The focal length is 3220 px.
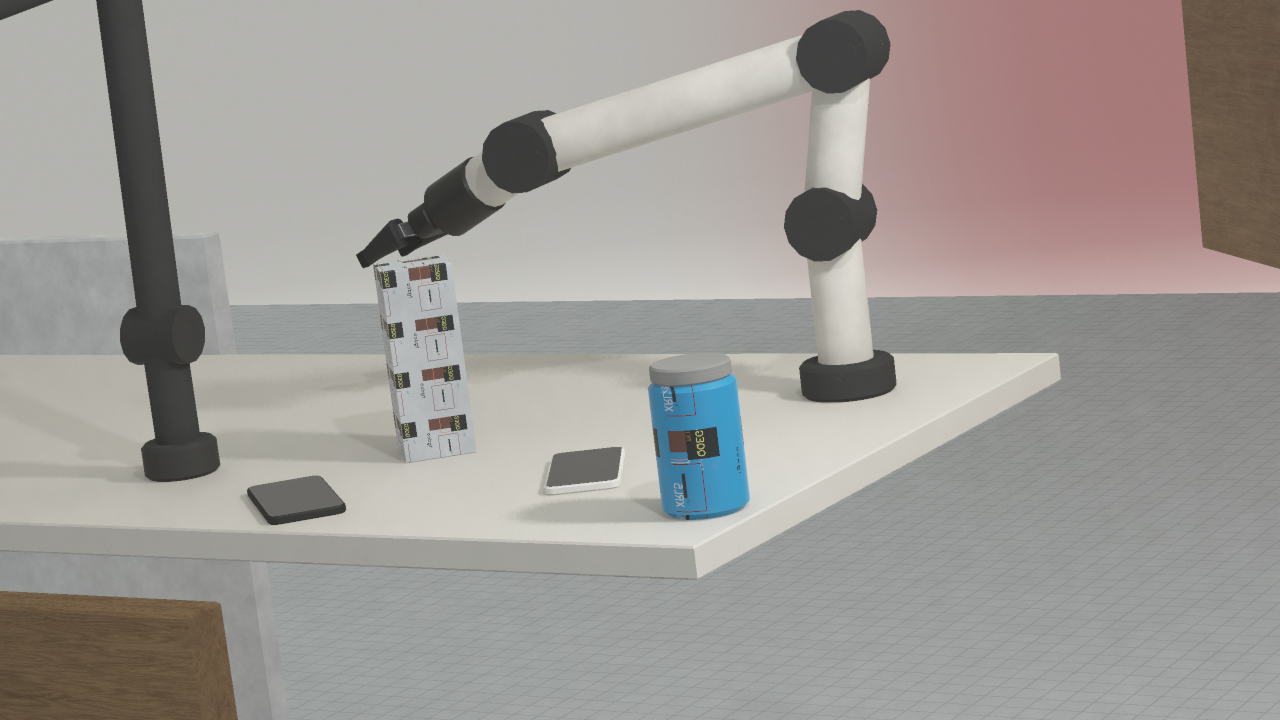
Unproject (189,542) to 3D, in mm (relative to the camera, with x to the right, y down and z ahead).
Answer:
(-421, 170, 3011)

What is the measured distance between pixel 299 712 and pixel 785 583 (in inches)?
35.21

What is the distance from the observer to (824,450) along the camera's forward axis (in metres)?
3.016

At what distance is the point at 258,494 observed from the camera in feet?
10.107

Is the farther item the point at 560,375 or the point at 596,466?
the point at 560,375

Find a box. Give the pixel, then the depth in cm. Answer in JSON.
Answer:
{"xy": [424, 358], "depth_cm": 316.5}

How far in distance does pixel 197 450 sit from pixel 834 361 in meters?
0.644

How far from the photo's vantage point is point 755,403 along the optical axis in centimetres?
326.4

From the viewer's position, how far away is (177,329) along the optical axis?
3.200 meters

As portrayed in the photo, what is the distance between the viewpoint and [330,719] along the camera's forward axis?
4.956m

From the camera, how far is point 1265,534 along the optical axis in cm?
537.1

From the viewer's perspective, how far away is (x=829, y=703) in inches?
186.37

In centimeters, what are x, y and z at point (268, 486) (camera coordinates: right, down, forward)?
(-35.9, 12.2, 311.1)

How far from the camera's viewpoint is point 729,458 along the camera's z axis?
2.799m

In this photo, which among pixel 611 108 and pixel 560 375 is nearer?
pixel 611 108

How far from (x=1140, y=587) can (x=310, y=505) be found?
2.419m

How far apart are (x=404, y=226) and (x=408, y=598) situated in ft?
7.741

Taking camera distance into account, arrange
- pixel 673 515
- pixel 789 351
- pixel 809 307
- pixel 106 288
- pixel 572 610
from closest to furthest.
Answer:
pixel 673 515 < pixel 106 288 < pixel 572 610 < pixel 789 351 < pixel 809 307
